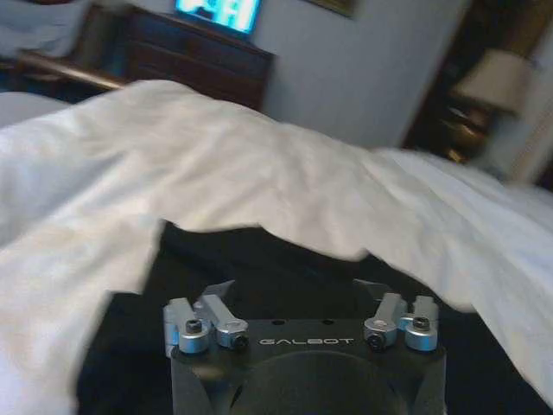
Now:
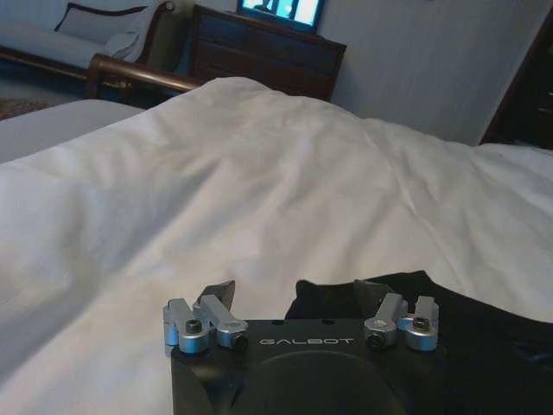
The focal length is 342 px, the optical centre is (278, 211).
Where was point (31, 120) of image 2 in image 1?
out of view
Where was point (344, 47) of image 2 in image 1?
[274, 56]
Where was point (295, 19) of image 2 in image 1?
[231, 26]
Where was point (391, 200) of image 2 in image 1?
[267, 185]
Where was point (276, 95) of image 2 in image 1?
[198, 98]
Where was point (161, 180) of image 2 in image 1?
[76, 161]
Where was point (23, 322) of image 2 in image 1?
out of view
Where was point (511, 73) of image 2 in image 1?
[420, 89]
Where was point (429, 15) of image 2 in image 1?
[351, 33]
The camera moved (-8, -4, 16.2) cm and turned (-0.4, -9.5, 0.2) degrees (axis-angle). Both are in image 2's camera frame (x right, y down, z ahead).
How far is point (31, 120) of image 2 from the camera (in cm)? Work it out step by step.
Same point in image 1: out of view, so can't triangulate
Estimated depth: about 91.5 cm
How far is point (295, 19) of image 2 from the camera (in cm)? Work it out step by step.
Same point in image 1: (231, 26)
Lens distortion: small
Corrected for the turn = (231, 26) rotated by (0.4, 9.5, -0.2) degrees = (287, 25)
Parallax in x = 287 - 295 = -8 px, too small to triangulate
Estimated depth: about 286.5 cm
